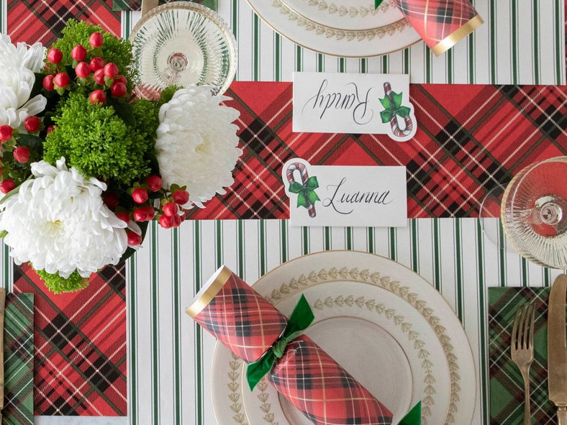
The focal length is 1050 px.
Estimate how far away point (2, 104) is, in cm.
83.4
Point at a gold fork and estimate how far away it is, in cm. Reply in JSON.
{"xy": [525, 364], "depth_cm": 107.6}
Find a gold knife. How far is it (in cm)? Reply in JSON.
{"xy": [559, 382], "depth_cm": 106.7}
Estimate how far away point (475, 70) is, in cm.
110.1
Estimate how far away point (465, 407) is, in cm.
105.7
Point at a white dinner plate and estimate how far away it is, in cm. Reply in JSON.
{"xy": [373, 352], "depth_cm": 106.6}
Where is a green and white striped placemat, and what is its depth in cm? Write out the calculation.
Location: (184, 367)
Edges: (130, 390), (551, 279)
Size in the image = √((551 - 130)² + (390 - 279)²) = 435 px
True size ≈ 45.0 cm
Depth = focal length · true size / size in the image = 1050 · 45.0 / 435 = 108.6 cm
